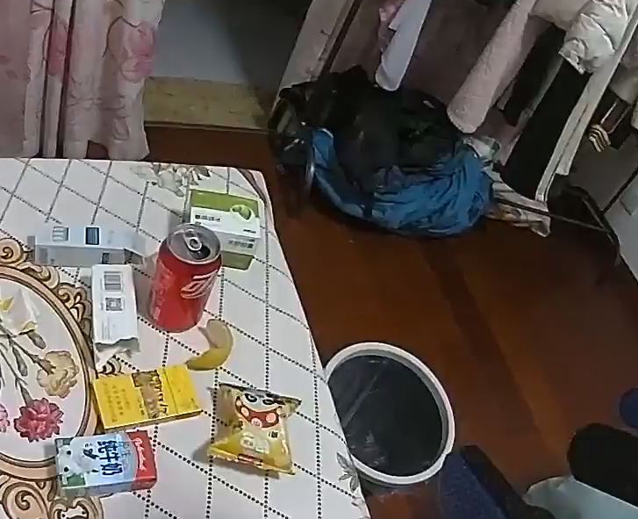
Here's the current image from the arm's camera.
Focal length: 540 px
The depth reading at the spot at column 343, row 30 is 4.3 ft.
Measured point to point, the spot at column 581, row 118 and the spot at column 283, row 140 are 3.0 ft apart.
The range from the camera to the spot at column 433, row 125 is 4.7 ft.
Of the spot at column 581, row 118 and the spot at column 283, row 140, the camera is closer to the spot at column 581, row 118.
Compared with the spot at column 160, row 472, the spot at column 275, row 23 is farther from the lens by 6.5 ft.
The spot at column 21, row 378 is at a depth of 1.5 ft.
